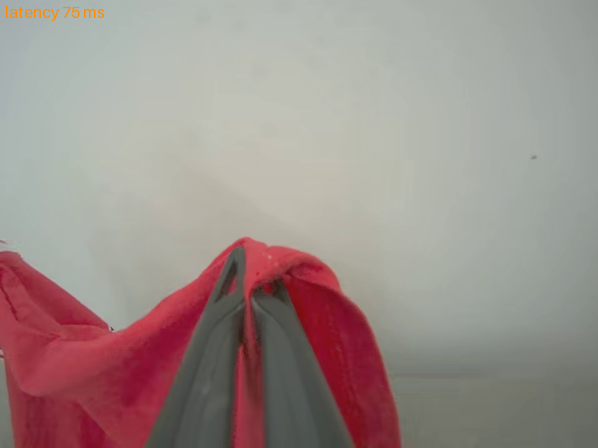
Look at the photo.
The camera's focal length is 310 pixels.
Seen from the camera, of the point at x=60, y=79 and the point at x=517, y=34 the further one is the point at x=60, y=79.
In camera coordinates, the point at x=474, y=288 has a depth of 42 cm.
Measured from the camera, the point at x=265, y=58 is 35 cm away.
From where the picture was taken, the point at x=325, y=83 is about 36 cm away.
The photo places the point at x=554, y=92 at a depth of 34 cm.
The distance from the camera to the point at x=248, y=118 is 38 cm.
